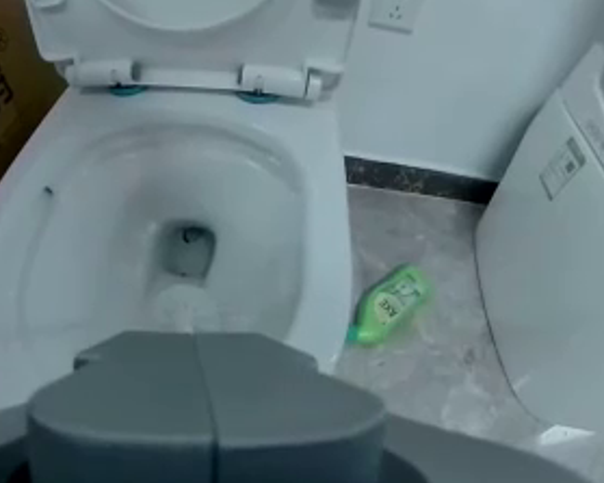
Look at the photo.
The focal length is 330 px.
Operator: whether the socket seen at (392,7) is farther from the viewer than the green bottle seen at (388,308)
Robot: No
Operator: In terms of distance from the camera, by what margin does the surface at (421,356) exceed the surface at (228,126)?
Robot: 0.306 meters
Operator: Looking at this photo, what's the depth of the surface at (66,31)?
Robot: 0.256 meters
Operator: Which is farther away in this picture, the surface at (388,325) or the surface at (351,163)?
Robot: The surface at (351,163)
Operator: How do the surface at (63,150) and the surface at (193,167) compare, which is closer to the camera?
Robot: The surface at (63,150)
